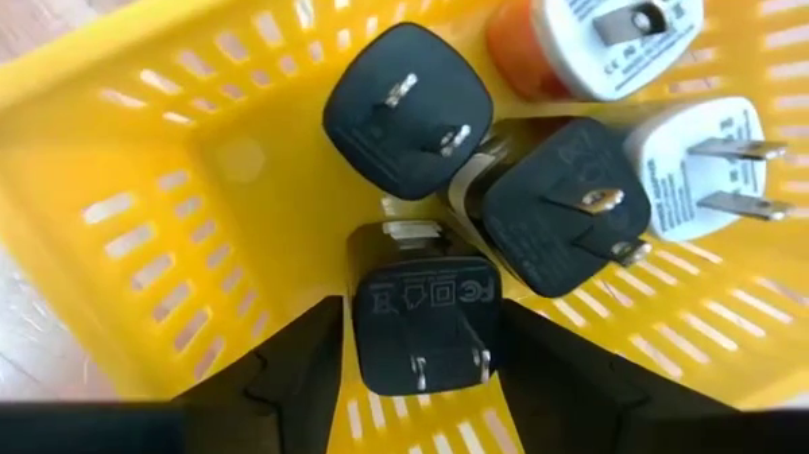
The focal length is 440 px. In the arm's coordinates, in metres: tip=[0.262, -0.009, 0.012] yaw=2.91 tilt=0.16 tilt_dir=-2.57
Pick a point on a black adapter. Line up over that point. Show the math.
Black adapter: at (421, 332)
Where the gripper would land: (420, 315)
Gap right in the image ≈ -0.004 m
Gap up in the image ≈ 0.005 m, after correcting for the viewing angle (in raw pixels, the point is below the landing spot)
Image right, in the arm's axes = (cos(yaw), sin(yaw)) = (cos(2.91), sin(2.91)) = (-0.973, 0.230)
Image up, in the arm's axes = (-sin(yaw), cos(yaw)) = (-0.230, -0.973)
Move = gap right × image right + gap up × image up = -0.004 × (-0.973, 0.230) + 0.005 × (-0.230, -0.973) = (0.003, -0.006) m
Target = tip + move = (0.262, -0.009) + (0.003, -0.006) = (0.265, -0.015) m
Distance to move = √(0.003² + (-0.006)²) = 0.007 m
Lined up already (within 0.02 m)? 0.007 < 0.02, so yes
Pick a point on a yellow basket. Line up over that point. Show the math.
Yellow basket: at (148, 171)
Where the gripper would land: (420, 315)
Gap right in the image ≈ -0.061 m
Gap up in the image ≈ 0.036 m
Image right, in the arm's axes = (cos(yaw), sin(yaw)) = (cos(2.91), sin(2.91)) = (-0.973, 0.230)
Image up, in the arm's axes = (-sin(yaw), cos(yaw)) = (-0.230, -0.973)
Move = gap right × image right + gap up × image up = -0.061 × (-0.973, 0.230) + 0.036 × (-0.230, -0.973) = (0.051, -0.049) m
Target = tip + move = (0.262, -0.009) + (0.051, -0.049) = (0.313, -0.058) m
Distance to move = √(0.051² + (-0.049)²) = 0.071 m
Lined up already (within 0.02 m)? 0.071 ≥ 0.02, so no
